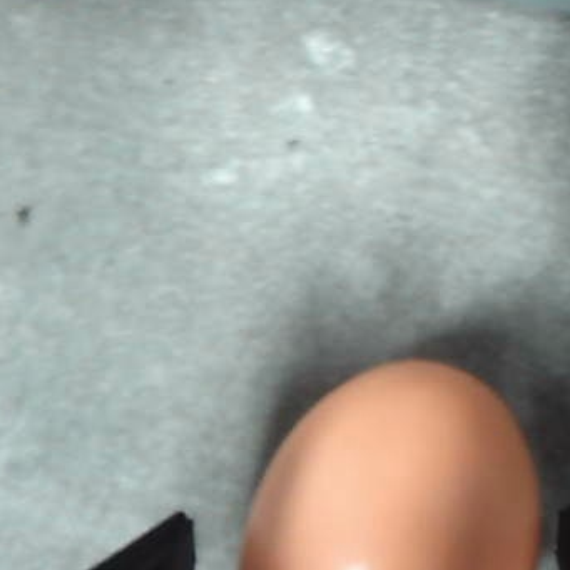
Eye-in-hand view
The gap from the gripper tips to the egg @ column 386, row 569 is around 0.9 inches.
